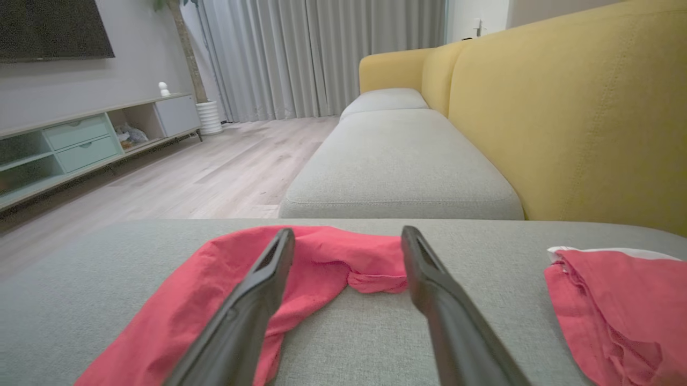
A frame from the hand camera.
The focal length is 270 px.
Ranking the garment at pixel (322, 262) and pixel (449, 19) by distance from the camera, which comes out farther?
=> Pixel (449, 19)
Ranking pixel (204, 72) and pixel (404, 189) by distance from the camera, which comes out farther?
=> Pixel (204, 72)
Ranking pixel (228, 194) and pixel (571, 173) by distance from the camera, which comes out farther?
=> Pixel (228, 194)
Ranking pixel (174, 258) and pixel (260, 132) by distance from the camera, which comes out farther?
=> Pixel (260, 132)
